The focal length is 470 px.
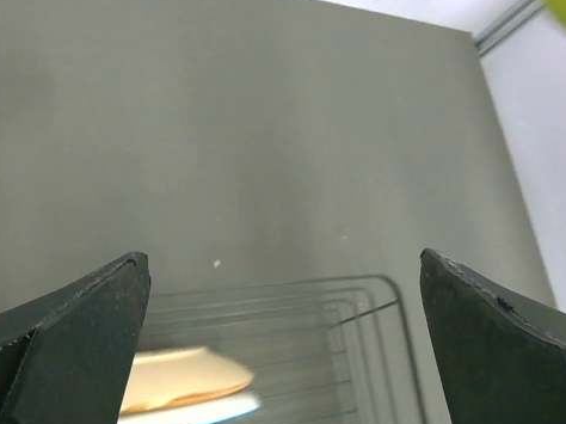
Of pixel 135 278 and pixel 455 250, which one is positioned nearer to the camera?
pixel 135 278

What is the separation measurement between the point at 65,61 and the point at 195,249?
25.5 centimetres

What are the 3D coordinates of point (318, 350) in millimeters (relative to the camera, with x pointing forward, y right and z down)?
(521, 39, 154)

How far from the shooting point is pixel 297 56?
651 millimetres

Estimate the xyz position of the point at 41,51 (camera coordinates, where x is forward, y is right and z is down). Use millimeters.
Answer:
(504, -267, -176)

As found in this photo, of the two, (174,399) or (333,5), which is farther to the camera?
(333,5)

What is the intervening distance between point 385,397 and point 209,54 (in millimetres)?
467

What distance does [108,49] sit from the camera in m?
0.537

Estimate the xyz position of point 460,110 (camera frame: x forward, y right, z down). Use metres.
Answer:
(0.753, 0.288, -0.165)

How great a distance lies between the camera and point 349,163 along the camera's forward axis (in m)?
0.625

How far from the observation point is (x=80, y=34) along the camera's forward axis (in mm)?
530

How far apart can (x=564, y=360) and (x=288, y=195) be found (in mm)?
503

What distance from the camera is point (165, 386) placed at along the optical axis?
0.269 metres

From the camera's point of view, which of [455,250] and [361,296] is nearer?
[361,296]

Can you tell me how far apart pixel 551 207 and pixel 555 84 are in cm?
19.7

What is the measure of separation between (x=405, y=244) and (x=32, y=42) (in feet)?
1.663

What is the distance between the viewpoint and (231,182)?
546 millimetres

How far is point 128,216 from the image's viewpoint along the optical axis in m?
0.485

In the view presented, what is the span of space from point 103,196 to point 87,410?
407mm

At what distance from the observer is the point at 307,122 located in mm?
619

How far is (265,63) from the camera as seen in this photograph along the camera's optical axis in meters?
0.624

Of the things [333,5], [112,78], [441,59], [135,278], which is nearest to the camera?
[135,278]

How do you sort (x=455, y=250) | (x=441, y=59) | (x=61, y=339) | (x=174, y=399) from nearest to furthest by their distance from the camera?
(x=61, y=339) < (x=174, y=399) < (x=455, y=250) < (x=441, y=59)
